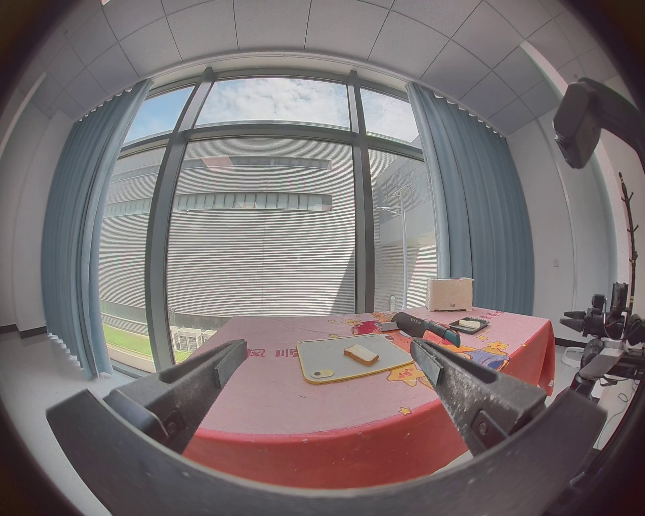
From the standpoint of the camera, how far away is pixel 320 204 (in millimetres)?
1180

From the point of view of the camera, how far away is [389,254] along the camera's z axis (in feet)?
3.938

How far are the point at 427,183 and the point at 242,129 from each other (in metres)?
1.538

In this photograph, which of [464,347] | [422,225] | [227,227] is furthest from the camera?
[422,225]

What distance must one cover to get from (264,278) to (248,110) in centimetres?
136.6

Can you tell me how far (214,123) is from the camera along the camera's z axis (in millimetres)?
1080

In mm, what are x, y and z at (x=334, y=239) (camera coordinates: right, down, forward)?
(80, -134, 1187)

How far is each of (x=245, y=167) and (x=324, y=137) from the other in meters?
0.622

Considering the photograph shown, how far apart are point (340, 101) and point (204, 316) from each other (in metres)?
2.025

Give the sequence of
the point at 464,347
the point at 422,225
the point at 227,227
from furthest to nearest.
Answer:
the point at 422,225
the point at 227,227
the point at 464,347

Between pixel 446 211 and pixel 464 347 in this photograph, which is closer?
pixel 464 347

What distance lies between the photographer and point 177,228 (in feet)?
3.377

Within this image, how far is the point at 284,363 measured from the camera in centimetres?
35.1

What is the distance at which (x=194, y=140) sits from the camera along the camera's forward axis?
1.050m

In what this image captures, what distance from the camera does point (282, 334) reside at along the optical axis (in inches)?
20.78

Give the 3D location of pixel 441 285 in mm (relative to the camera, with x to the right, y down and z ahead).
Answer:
(574, 129, 748)

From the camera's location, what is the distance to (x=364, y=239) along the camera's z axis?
111.2 cm

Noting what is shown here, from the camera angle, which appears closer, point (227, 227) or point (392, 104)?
point (227, 227)

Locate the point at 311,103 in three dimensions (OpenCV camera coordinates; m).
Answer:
(-0.090, -1.309, 1.180)

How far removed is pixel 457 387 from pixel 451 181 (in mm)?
1517

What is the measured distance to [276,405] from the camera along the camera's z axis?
0.219 metres

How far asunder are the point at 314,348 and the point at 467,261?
124.8 centimetres

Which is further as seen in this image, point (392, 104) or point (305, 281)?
point (392, 104)
